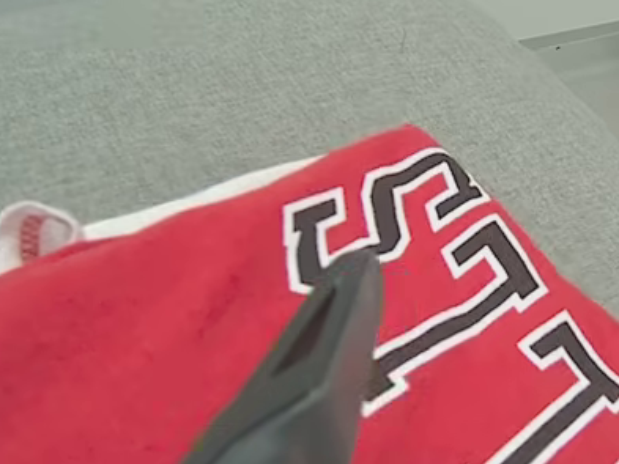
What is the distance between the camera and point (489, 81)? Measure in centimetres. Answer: ~31.9 centimetres
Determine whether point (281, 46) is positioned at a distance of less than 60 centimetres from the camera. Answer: yes
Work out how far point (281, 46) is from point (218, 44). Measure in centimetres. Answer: ~2.5 centimetres
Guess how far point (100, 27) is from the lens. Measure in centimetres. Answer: ~33.8 centimetres
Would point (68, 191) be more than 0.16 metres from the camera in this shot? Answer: yes
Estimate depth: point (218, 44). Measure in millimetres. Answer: ~330 millimetres
